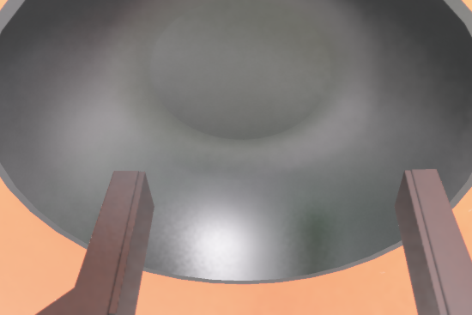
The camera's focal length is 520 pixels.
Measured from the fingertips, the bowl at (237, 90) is 7.1 cm away.
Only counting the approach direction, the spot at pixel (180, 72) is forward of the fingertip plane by 6.4 cm.
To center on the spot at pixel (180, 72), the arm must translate left.
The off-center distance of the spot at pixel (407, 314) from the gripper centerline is 8.9 cm right.
